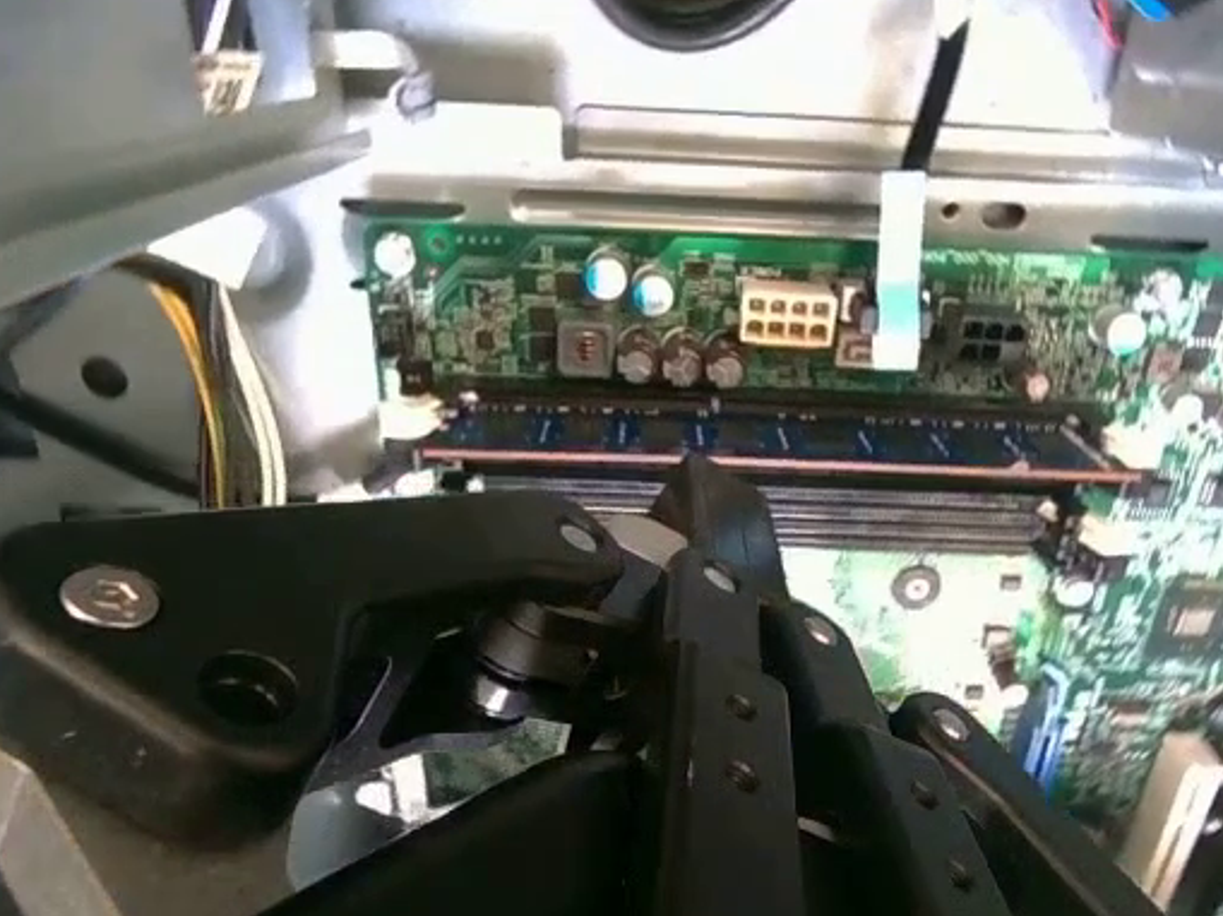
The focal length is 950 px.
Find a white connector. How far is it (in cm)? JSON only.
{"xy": [789, 318], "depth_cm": 18.6}
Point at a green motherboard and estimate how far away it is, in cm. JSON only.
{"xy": [1161, 445], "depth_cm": 21.2}
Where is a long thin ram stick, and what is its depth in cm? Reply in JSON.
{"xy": [753, 441], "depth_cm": 18.4}
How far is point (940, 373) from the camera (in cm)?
20.4
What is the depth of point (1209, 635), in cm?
23.8
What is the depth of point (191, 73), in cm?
12.2
